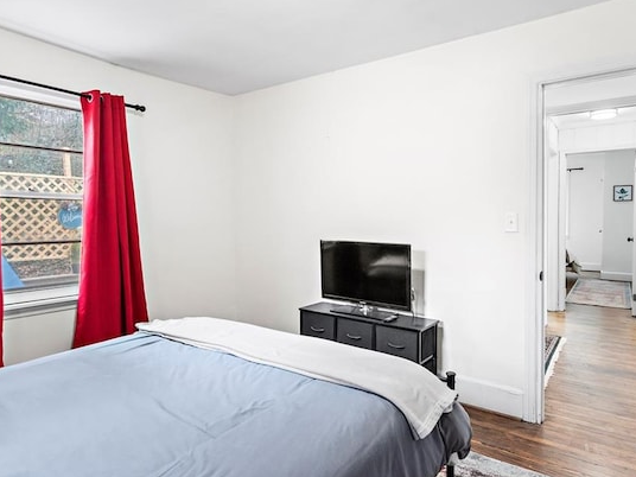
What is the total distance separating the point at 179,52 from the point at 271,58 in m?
0.66

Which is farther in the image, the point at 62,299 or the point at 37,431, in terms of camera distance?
the point at 62,299

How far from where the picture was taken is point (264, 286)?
423cm

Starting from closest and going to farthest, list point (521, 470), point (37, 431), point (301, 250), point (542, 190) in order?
point (37, 431) < point (521, 470) < point (542, 190) < point (301, 250)

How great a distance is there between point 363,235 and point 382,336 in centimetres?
87

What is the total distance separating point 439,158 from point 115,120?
235cm

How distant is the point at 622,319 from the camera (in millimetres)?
5345

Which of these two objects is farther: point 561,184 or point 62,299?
point 561,184

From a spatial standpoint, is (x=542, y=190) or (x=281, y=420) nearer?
(x=281, y=420)

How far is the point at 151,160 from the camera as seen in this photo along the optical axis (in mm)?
3634

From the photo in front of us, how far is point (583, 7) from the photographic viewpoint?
255 cm

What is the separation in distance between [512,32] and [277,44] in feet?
4.99

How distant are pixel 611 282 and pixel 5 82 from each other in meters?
8.97

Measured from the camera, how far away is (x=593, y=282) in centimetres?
787

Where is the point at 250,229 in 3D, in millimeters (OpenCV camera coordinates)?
(-653, -87, 4287)

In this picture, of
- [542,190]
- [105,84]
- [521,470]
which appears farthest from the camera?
[105,84]

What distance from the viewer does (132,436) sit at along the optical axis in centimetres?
137

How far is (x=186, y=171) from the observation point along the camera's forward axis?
3.93 meters

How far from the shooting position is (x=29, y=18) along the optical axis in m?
2.57

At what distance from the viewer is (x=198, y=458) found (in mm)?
1242

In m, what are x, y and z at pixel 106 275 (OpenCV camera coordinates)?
(-1.51, 0.27, 3.13)

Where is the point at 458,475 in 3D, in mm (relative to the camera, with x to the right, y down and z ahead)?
(696, 1172, 2197)

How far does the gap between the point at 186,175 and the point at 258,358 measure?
7.89ft
